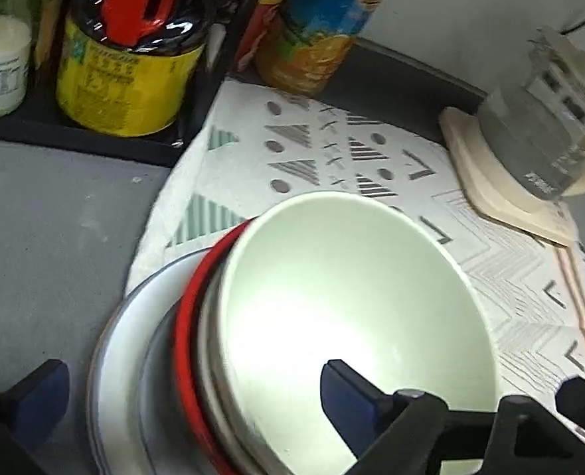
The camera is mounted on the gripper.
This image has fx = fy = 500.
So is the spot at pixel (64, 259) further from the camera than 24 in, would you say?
Nope
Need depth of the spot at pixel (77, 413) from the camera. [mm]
Roughly 252 mm.
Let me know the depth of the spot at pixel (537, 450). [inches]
3.4 in or so.
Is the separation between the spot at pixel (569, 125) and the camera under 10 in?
Nope
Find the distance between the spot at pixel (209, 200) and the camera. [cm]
Roughly 37.7 cm.
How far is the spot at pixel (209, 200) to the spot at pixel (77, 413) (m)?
Estimated: 0.190 m.
